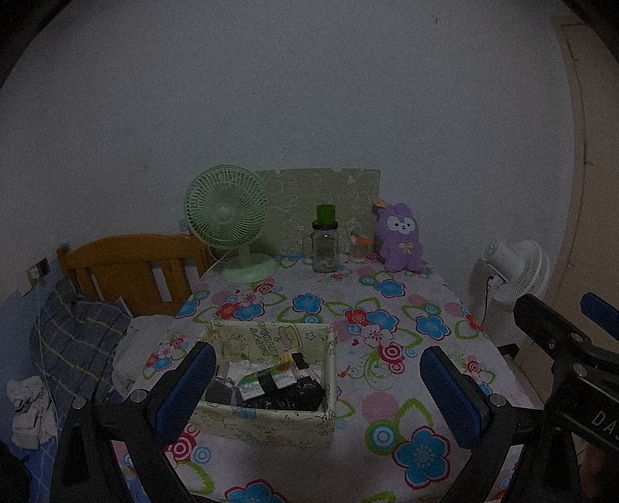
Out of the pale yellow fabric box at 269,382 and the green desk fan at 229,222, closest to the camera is the pale yellow fabric box.
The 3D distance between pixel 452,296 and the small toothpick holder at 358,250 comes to 0.31 m.
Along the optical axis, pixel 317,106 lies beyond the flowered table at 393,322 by 0.17 m.
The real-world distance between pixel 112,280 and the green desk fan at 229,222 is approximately 0.76 m.
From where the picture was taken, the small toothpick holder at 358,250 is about 0.75 m away.
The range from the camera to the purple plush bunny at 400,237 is 0.69 m.
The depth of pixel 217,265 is 0.78 m.
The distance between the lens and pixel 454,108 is 0.63 m.
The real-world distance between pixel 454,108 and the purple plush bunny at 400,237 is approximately 0.51 m.
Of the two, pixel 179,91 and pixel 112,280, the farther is pixel 112,280.
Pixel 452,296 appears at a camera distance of 0.55 m.
